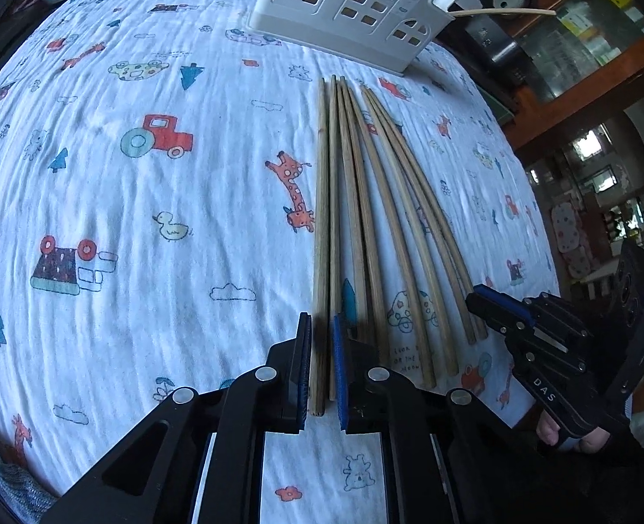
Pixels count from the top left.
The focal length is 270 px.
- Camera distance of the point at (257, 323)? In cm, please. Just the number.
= 12.3
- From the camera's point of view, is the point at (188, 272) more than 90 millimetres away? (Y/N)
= Y
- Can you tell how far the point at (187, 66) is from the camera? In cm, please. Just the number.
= 14.1
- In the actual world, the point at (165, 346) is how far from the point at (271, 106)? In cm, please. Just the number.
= 16.0
